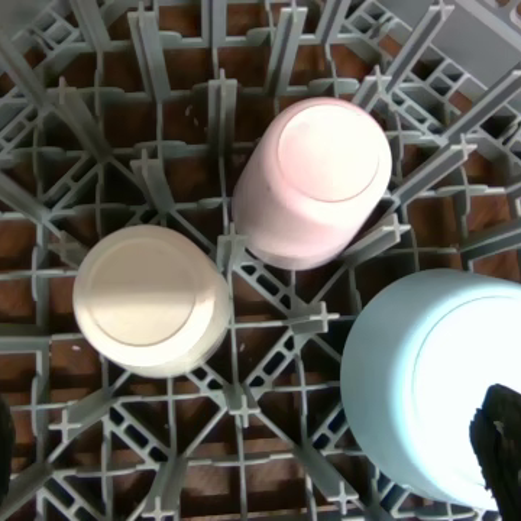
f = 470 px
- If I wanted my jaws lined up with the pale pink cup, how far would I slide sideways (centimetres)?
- That's 3.4 centimeters to the right.
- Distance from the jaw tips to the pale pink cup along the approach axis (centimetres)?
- About 12.7 centimeters along the axis.
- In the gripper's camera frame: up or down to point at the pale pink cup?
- Needs to go up.
